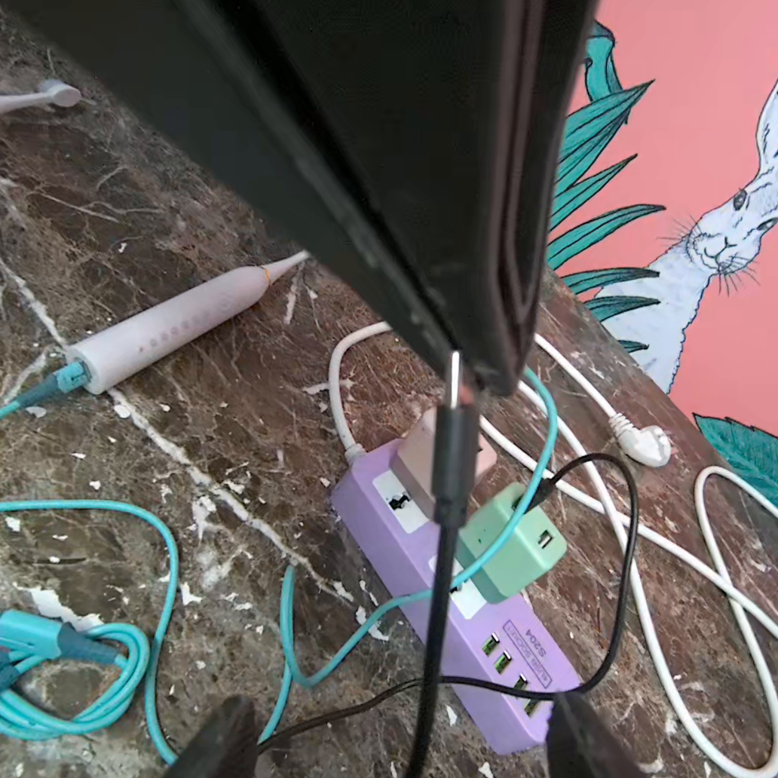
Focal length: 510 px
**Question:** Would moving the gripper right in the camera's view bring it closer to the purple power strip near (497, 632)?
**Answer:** yes

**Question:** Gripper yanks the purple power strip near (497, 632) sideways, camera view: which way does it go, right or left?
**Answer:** left

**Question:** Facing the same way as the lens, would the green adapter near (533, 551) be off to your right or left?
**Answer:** right

